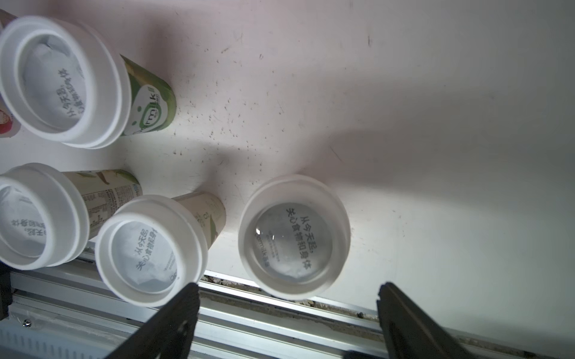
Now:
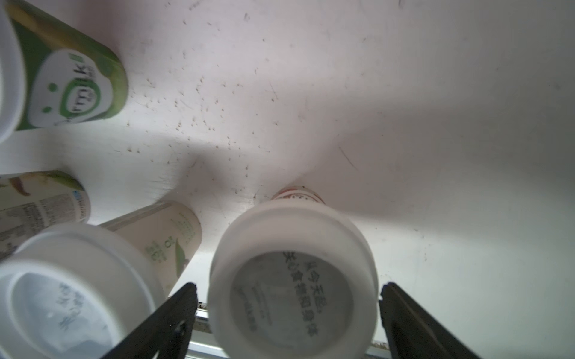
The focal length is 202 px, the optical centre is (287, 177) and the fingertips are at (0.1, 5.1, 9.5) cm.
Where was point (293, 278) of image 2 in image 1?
[293, 229]
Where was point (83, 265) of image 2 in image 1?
[161, 217]
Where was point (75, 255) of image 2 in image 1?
[156, 212]
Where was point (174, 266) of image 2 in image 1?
[209, 234]
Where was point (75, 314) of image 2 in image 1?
[146, 260]
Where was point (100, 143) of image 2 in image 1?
[153, 148]
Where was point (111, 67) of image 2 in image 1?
[167, 94]
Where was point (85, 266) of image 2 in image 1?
[162, 218]
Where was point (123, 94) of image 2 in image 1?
[173, 112]
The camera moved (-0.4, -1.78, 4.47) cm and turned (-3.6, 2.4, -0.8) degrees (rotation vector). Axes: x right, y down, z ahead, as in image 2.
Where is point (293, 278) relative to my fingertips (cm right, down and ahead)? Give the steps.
Same point in image 1: (293, 229)
Lens distortion: small
Without the rotation = (293, 229) rotated by (3.6, -2.4, 0.8) degrees = (284, 216)
Parallax in y = 216 − 278 = -62 px
Pixels from centre = 216 − 177 = 39 px
Depth = (focal length × move down − pixels from centre × move ahead) / parallax = (202 × (-1.78) − 39 × 4.47) / (-62) = (-359.56 − 174.33) / (-62) = -533.89 / (-62) = 8.6 cm
Right of the camera ≈ 0.3 cm
Down from the camera ≈ 4.0 cm
Offset = (right, down, depth) − fingertips = (0.3, 4.0, 8.6) − (0.1, 5.1, 9.5) = (0.2, -1.1, -0.9) cm
Between the fingers? maybe
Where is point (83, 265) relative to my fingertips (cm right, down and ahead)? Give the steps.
Same point in image 1: (161, 217)
Lens distortion: small
Without the rotation = (161, 217) rotated by (3.6, -2.4, 0.8) degrees = (150, 203)
Parallax in x = 150 − 83 = 67 px
Pixels from centre = 150 − 287 = -137 px
Depth = (focal length × move right − pixels from centre × move ahead) / parallax = (202 × (-0.4) − (-137) × 4.47) / 67 = (-80.8 − (-612.39)) / 67 = 531.59 / 67 = 7.9 cm
Right of the camera ≈ -8.0 cm
Down from the camera ≈ 3.2 cm
Offset = (right, down, depth) − fingertips = (-8.0, 3.2, 7.9) − (0.1, 5.1, 9.5) = (-8.1, -1.9, -1.6) cm
Between the fingers? no
